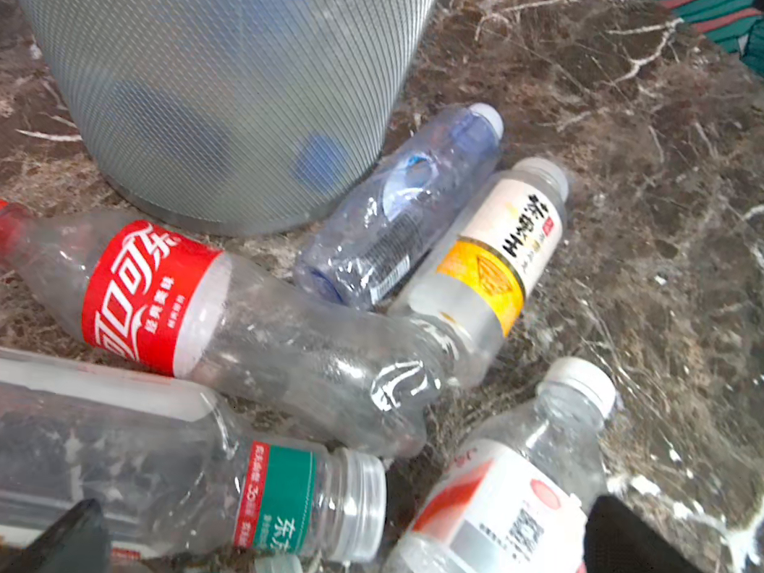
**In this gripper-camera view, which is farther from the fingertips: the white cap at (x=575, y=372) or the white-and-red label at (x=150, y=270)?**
the white cap

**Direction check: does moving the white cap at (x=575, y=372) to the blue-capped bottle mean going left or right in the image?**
left

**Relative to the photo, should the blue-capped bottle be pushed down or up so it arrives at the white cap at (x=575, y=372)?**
down

